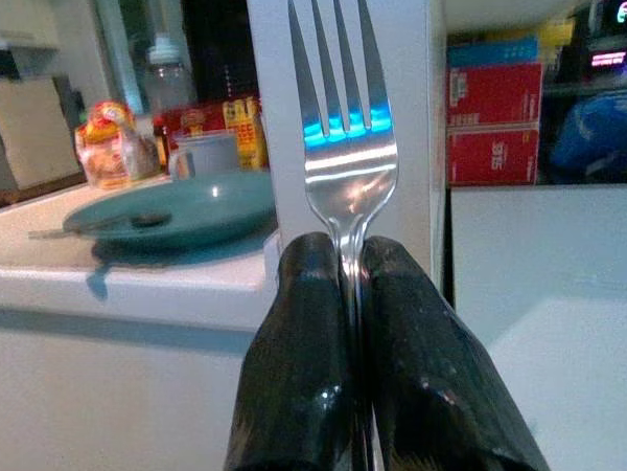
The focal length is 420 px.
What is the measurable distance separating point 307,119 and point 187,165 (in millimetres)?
461

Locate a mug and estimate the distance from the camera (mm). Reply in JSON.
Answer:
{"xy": [203, 152], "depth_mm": 539}

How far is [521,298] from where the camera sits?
14.73 inches

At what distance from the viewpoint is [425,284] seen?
0.238 feet

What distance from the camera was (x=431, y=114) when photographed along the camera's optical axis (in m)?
0.225

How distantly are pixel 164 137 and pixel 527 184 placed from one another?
0.643 meters

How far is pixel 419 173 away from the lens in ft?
0.724

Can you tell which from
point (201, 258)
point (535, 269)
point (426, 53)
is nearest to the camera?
point (426, 53)

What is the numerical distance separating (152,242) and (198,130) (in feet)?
1.204

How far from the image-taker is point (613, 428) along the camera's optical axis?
0.238 m

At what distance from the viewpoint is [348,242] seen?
10.4 centimetres

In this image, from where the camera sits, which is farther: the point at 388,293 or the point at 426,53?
the point at 426,53

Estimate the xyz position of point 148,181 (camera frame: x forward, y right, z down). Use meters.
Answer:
(0.743, -0.290, -0.095)

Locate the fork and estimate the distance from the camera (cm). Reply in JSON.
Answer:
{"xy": [351, 173], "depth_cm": 11.2}

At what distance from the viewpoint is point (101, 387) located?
387mm

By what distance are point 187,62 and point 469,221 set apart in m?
0.607

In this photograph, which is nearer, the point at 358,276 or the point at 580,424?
the point at 358,276

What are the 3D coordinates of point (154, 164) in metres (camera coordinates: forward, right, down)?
(0.777, -0.294, -0.130)

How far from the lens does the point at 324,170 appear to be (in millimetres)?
114
